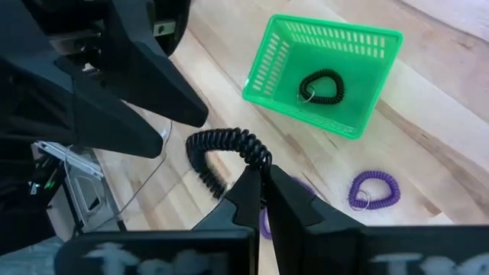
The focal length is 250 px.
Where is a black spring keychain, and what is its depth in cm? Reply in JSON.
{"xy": [328, 100], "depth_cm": 31.1}
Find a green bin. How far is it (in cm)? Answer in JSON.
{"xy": [308, 45], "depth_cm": 33.7}
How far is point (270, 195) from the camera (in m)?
0.09
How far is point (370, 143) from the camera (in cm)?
29.2
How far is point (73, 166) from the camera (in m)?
0.54
